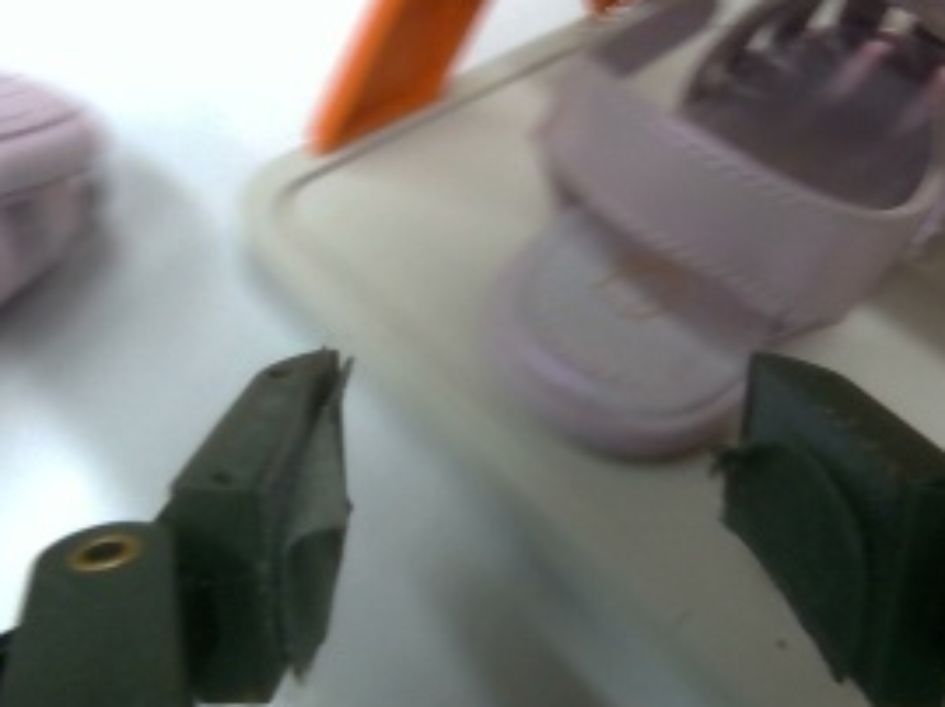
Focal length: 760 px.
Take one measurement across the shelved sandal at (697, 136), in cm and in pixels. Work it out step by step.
Real size ≈ 6.1 cm
Endpoints: (601, 32), (849, 302)
Size in the image = √((849 − 601)² + (302 − 32)²) = 367 px
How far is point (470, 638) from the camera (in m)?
0.129
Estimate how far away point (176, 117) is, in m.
0.204
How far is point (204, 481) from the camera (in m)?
0.069
